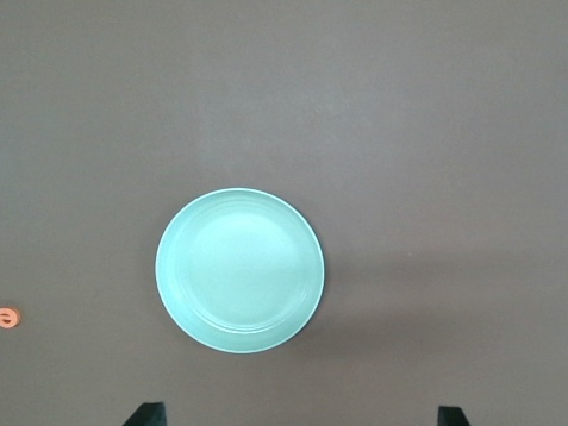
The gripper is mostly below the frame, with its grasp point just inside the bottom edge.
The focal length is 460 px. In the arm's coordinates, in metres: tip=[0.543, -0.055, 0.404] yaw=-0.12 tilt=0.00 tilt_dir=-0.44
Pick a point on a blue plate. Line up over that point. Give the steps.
Blue plate: at (239, 257)
Spot straight below the gripper: (322, 261)
Gap right in the picture ~ -0.101 m
Gap up in the picture ~ 0.003 m
Picture right, in the arm's axes = (cos(yaw), sin(yaw)) = (cos(-0.12), sin(-0.12)) = (0.993, -0.120)
Picture up, in the arm's axes = (-sin(yaw), cos(yaw)) = (0.120, 0.993)
Move = gap right * picture right + gap up * picture up = -0.101 * (0.993, -0.120) + 0.003 * (0.120, 0.993) = (-0.100, 0.015) m
New position = tip + move = (0.543, -0.055) + (-0.100, 0.015) = (0.443, -0.040) m
Distance to move = sqrt((-0.100)**2 + 0.015**2) = 0.101 m
Already lined up (within 0.02 m)? 0.101 >= 0.02, so no
